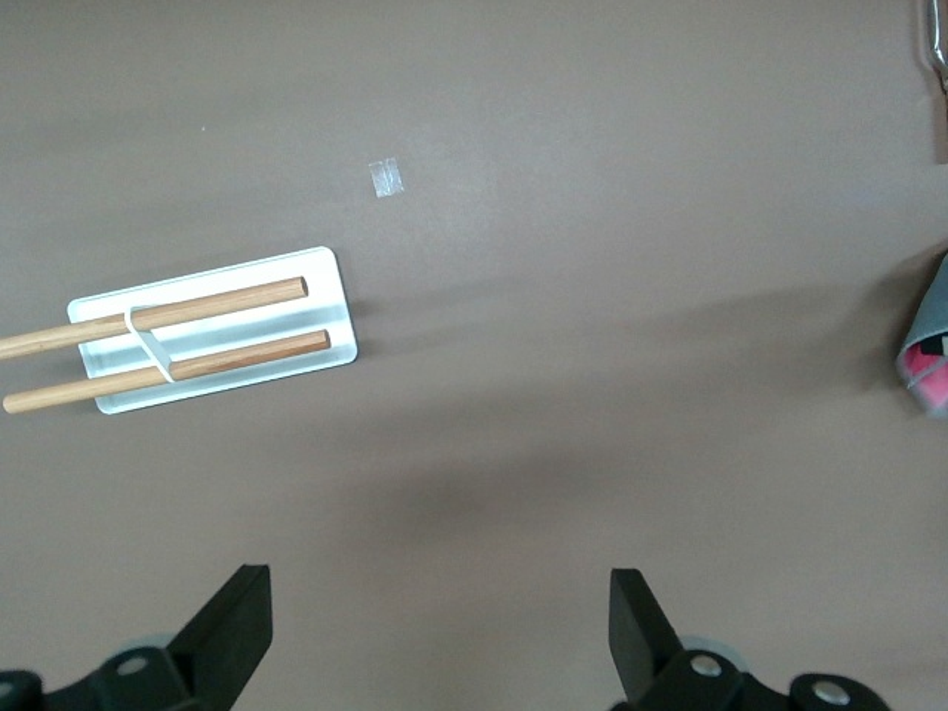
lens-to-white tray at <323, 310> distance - 20.2 inches
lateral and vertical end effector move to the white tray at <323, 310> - 5.1 inches left; 3.0 inches up
